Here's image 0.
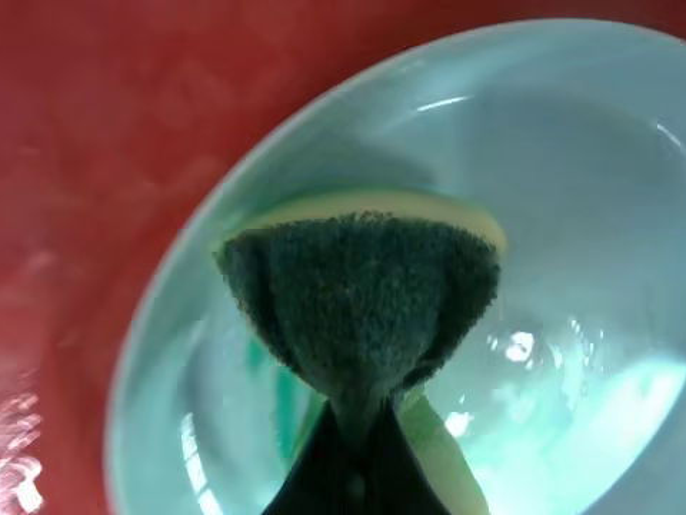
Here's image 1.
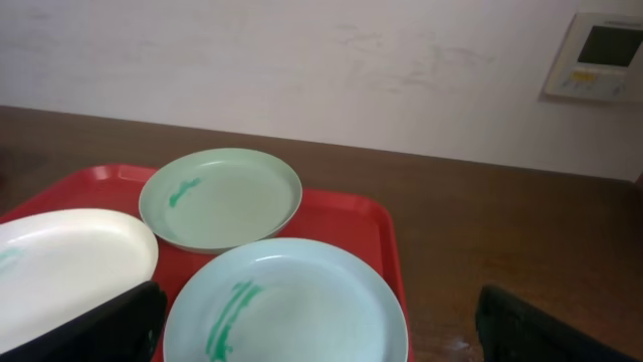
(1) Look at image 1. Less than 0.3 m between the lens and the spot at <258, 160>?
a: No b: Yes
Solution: a
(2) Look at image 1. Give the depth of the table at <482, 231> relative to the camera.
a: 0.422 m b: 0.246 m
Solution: a
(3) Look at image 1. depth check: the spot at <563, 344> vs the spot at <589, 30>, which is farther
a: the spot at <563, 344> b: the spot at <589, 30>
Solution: b
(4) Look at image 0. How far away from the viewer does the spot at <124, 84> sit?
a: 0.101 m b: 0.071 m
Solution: a
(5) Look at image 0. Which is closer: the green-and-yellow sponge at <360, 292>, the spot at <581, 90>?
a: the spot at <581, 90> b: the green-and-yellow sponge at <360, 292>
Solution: b
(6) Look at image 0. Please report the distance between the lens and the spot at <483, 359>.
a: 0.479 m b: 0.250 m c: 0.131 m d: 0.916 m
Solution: c
